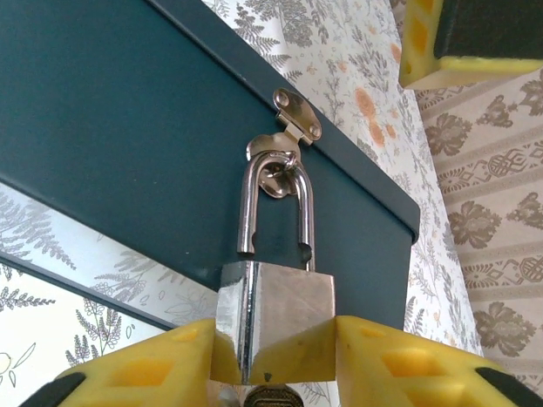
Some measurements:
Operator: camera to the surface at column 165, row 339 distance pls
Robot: I'd estimate 7.8 cm.
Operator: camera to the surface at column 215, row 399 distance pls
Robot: I'd estimate 8.4 cm.
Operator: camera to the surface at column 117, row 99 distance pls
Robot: I'd estimate 8.8 cm.
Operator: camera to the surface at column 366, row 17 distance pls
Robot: I'd estimate 50.3 cm.
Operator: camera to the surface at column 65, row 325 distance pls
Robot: I'd estimate 16.6 cm.
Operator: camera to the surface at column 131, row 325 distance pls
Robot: I'd estimate 18.4 cm.
